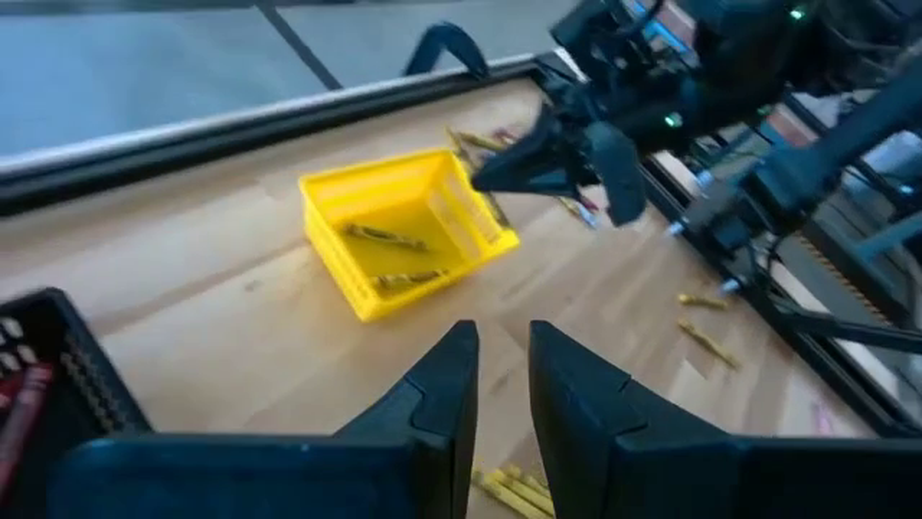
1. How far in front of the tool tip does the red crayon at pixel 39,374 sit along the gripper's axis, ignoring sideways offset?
~108 millimeters
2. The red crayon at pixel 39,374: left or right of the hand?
left
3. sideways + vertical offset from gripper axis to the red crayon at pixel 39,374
230 millimeters left, 80 millimeters down
